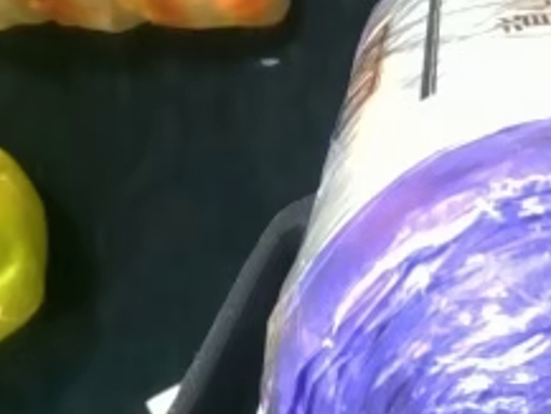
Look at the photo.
How far apart, point to point, are the point at (3, 46) and the point at (161, 133)?
(1) 19.8 centimeters
(2) 10.0 centimeters
(3) 5.1 centimeters
Answer: 3
How far apart, point to point, are the point at (39, 128) and the point at (153, 280)?
(1) 5.3 centimeters
(2) 7.5 centimeters
Answer: 1
How far apart, point to point, are the point at (542, 400) and the point at (420, 295) (centimetres)?
Answer: 1.5 centimeters
Looking at this photo, what's the depth of the point at (3, 46)?
(1) 36.9 centimeters
(2) 25.3 centimeters
Answer: 2
How do the point at (161, 133) and the point at (404, 237) compare, which is closer to the camera?
(1) the point at (161, 133)
(2) the point at (404, 237)
Answer: 2
If I'm looking through this camera, how far away is the point at (39, 128)?
(1) 25.0 centimeters
(2) 132.7 centimeters
(3) 76.1 centimeters
(4) 43.6 centimeters
Answer: 1
Estimate the camera's range to the point at (153, 280).
(1) 36.8 centimeters
(2) 23.9 centimeters
Answer: 2
Distance of the point at (542, 400) from the lens?
(1) 7.1 centimeters
(2) 15.3 centimeters
Answer: 1
